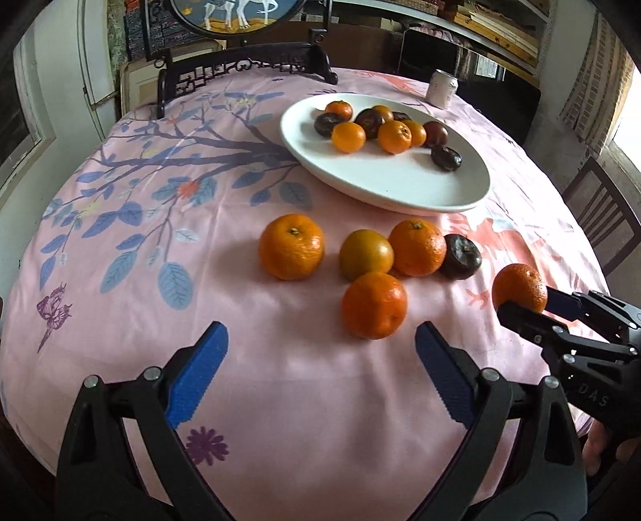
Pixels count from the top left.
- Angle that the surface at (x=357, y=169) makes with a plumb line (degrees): 88
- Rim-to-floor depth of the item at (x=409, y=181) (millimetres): 29
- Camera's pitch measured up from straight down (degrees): 34
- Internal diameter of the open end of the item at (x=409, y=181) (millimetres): 243
